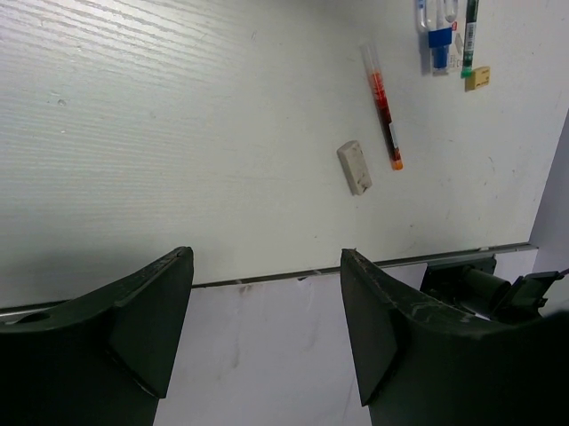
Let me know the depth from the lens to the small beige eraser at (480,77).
423 mm
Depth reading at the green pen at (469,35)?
400 mm
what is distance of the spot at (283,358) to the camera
372 mm
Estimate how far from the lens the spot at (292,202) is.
327 mm
